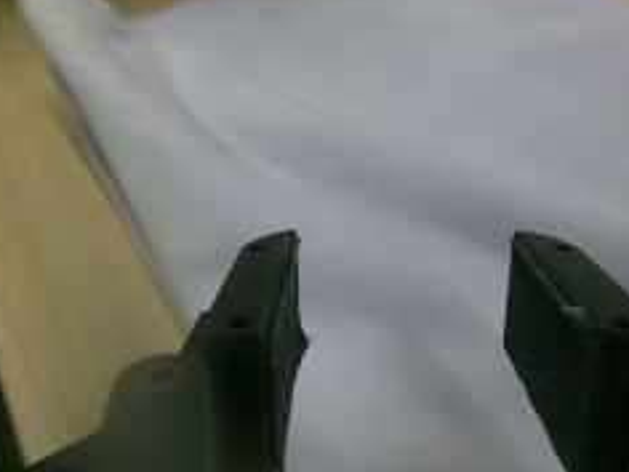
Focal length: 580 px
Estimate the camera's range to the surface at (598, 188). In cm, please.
approximately 18.0 centimetres
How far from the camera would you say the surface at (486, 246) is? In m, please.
approximately 0.177 metres
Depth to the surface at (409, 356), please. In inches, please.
approximately 6.4 inches
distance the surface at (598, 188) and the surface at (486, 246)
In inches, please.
approximately 1.7 inches
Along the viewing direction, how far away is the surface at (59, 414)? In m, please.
approximately 0.172 metres
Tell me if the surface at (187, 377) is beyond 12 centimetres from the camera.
no
